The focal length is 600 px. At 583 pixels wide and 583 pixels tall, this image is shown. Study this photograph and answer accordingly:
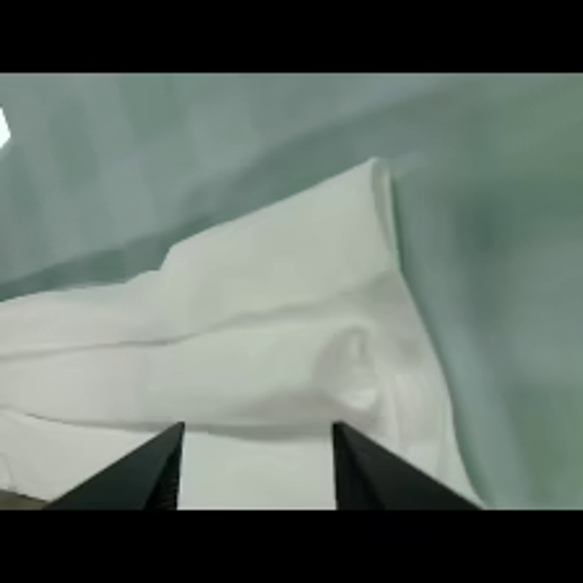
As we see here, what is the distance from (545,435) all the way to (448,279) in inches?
2.24

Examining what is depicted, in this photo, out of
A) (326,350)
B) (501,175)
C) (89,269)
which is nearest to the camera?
(501,175)

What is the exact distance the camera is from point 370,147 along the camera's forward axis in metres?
0.203

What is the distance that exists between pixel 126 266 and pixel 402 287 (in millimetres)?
182

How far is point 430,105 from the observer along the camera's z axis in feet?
0.602

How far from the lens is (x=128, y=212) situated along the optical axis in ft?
1.056

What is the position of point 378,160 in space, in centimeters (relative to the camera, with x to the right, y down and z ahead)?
(4.2, -5.5, 19.9)

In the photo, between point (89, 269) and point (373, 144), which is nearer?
point (373, 144)

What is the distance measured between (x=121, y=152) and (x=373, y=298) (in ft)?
0.546

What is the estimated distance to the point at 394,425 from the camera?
0.225m

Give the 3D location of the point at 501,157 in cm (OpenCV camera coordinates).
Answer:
(7.1, -4.8, 17.2)

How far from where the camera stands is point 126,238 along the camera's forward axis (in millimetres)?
331

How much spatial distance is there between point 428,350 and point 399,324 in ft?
0.045

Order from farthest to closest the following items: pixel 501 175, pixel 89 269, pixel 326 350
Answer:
pixel 89 269 → pixel 326 350 → pixel 501 175

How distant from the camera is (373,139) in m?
0.201

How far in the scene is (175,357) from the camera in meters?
0.326

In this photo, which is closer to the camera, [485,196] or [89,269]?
[485,196]

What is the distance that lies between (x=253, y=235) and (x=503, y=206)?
10.8 cm

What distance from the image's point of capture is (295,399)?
0.844 ft

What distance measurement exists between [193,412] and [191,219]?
0.106 meters

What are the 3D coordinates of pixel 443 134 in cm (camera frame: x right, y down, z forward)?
(5.8, -5.8, 18.3)

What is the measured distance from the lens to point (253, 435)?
29.5 centimetres
